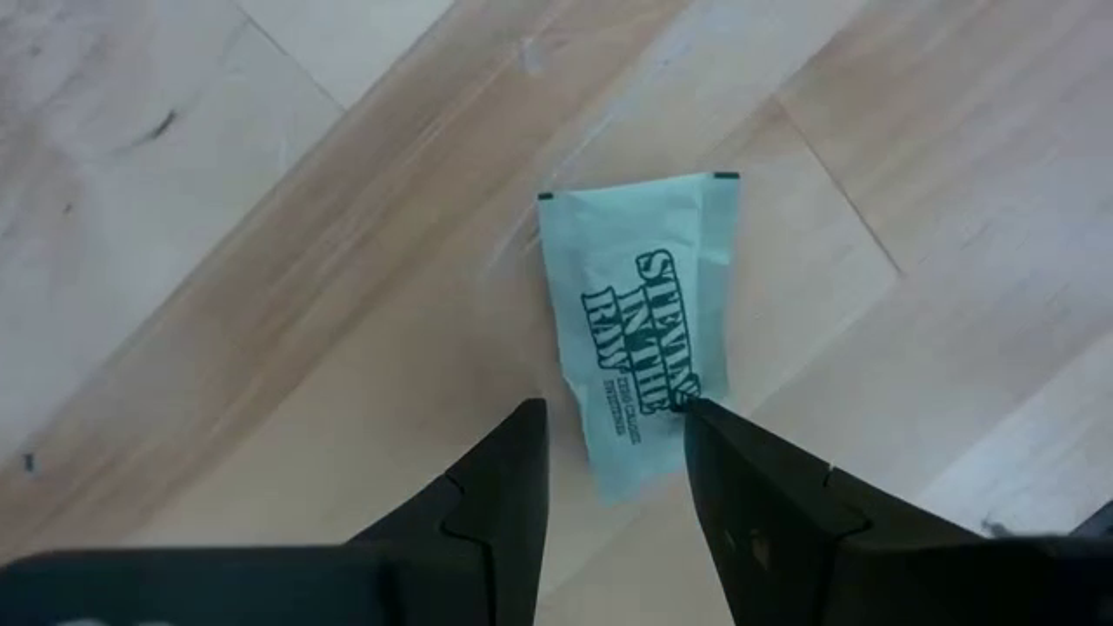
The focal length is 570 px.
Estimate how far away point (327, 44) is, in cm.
8.7
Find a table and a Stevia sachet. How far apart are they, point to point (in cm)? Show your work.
Table: pixel (263, 350), depth ≈ 10.0 cm
Stevia sachet: pixel (639, 326), depth ≈ 10.4 cm
Gap in the image plane ≈ 6.8 cm
Depth gap = 10.4 - 10.0 = 0.4 cm
Straight-line distance = √(gap in the image plane² + depth gap²) = √(6.8² + 0.4²) = 6.8 cm
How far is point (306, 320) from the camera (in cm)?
10.0
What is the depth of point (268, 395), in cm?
10.3
